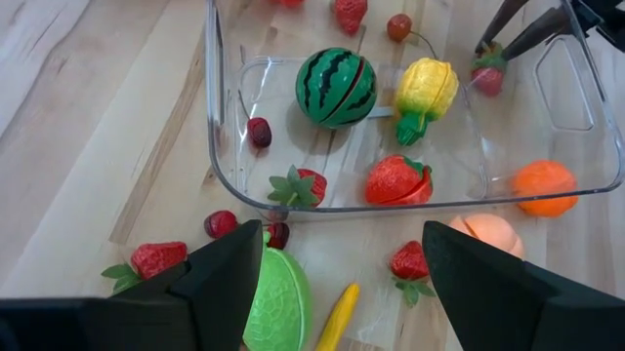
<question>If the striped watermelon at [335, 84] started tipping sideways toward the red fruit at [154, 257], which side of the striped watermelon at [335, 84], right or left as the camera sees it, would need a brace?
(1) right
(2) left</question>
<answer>(2) left</answer>
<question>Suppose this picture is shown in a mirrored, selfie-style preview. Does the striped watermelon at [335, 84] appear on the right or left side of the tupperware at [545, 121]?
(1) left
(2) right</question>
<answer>(2) right</answer>
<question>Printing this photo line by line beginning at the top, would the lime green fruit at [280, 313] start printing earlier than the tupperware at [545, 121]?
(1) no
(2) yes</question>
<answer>(1) no</answer>
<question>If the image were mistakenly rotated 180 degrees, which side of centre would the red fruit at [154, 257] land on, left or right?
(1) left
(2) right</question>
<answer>(2) right</answer>
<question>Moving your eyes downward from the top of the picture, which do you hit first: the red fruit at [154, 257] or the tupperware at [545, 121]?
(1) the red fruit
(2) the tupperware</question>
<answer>(2) the tupperware</answer>
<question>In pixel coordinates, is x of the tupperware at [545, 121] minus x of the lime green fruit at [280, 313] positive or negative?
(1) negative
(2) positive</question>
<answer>(2) positive</answer>
